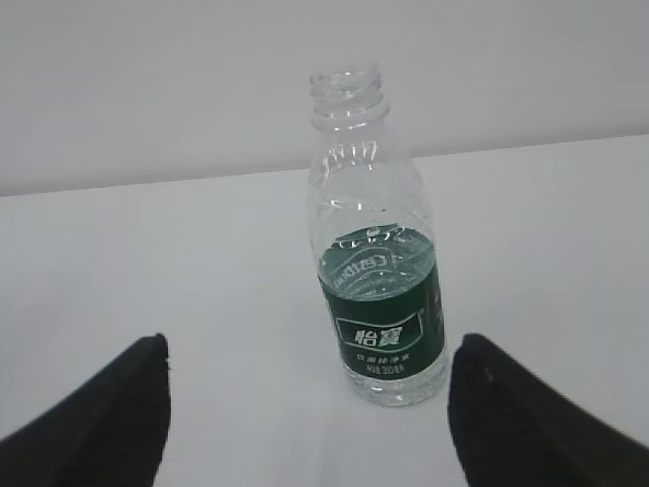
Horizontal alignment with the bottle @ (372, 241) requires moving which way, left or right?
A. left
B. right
B
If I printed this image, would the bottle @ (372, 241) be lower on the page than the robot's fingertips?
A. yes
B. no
B
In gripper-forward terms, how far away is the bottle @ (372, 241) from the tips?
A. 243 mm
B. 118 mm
B
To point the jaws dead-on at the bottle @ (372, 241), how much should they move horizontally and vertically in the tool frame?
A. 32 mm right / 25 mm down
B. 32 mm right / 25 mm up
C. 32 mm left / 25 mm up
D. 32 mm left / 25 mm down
A
